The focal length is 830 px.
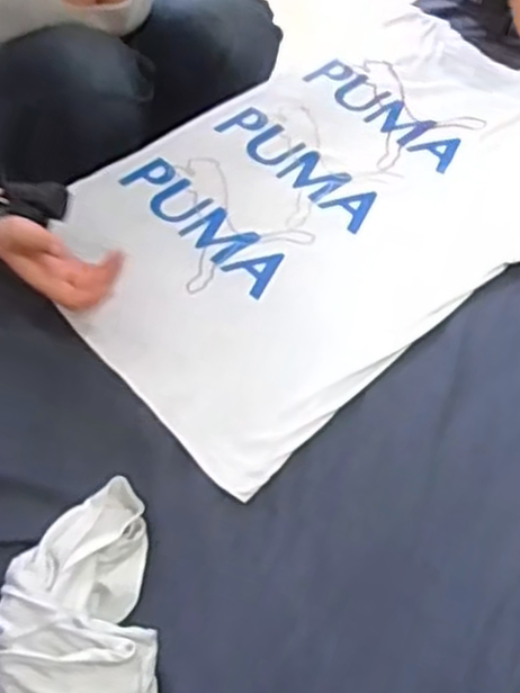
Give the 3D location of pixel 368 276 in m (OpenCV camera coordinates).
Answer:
(0.114, -0.071, 0.862)

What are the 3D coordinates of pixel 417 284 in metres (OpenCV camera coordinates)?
(0.162, -0.063, 0.845)

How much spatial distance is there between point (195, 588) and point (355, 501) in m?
0.153

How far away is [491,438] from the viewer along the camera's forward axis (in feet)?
2.376

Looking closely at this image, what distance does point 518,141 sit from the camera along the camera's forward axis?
37.51 inches

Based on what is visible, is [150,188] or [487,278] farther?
[150,188]

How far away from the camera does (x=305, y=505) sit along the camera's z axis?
717 millimetres

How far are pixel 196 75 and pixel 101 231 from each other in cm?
29.5

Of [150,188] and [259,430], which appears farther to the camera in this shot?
[150,188]

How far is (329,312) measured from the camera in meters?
0.841

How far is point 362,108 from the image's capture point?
3.340 ft

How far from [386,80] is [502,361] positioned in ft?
1.431

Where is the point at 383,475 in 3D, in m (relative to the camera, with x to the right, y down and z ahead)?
(0.109, 0.114, 0.719)

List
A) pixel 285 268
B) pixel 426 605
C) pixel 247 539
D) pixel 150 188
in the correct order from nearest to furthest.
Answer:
pixel 426 605
pixel 247 539
pixel 285 268
pixel 150 188

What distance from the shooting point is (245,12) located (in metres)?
1.117

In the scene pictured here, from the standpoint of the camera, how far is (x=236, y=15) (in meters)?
1.117

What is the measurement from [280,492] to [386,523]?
9.9 centimetres

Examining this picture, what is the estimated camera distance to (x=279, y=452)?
75.3cm

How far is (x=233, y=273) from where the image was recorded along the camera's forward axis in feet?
2.898

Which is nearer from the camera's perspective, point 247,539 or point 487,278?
point 247,539

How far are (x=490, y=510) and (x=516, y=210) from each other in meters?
0.358

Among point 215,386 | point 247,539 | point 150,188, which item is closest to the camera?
point 247,539

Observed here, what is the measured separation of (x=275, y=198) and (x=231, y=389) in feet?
0.819
